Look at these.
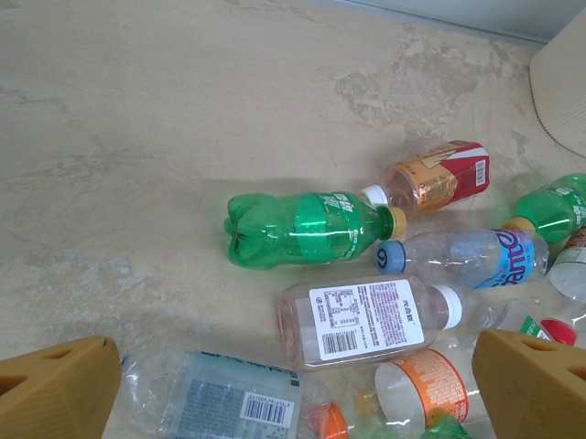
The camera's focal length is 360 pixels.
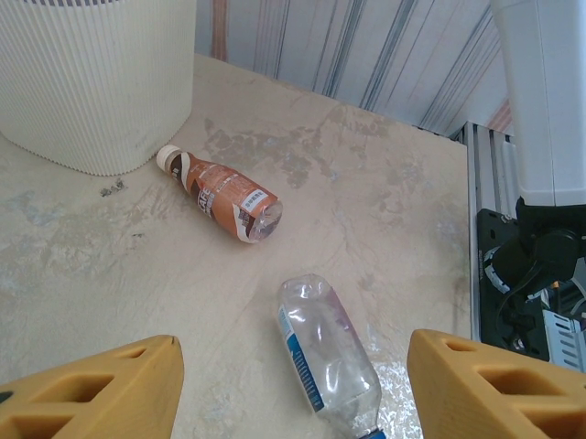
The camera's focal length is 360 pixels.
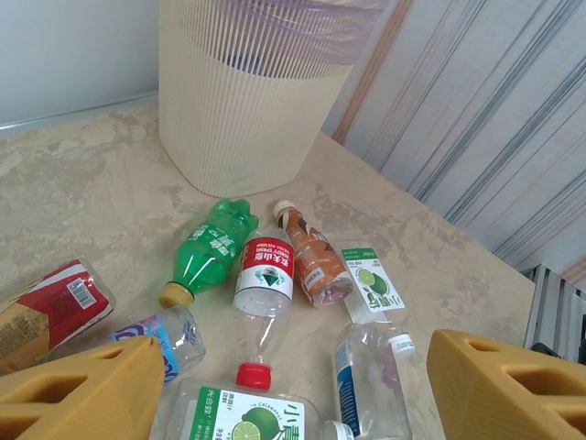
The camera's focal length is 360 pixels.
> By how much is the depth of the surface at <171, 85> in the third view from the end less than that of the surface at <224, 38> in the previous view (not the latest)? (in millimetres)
300 millimetres
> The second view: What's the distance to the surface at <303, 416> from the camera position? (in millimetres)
about 308 millimetres
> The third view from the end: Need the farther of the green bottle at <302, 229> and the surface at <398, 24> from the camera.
the surface at <398, 24>
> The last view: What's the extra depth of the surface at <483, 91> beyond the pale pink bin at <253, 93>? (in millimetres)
about 210 millimetres
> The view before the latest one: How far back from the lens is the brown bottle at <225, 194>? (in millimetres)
about 366 millimetres
